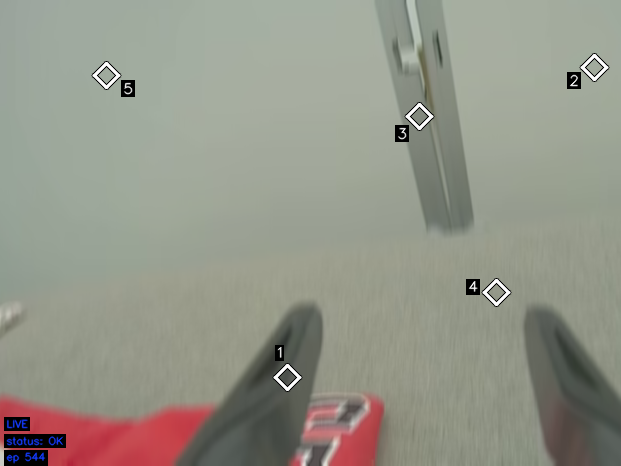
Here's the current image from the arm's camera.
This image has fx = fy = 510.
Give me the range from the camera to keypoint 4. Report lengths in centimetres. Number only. 32.0
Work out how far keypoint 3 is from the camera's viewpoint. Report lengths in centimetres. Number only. 70.0
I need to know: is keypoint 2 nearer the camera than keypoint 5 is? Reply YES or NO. YES
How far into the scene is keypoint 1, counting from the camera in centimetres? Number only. 8.7
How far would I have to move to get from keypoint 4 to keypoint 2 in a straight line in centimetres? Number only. 43.2
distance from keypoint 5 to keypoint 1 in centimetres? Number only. 84.3
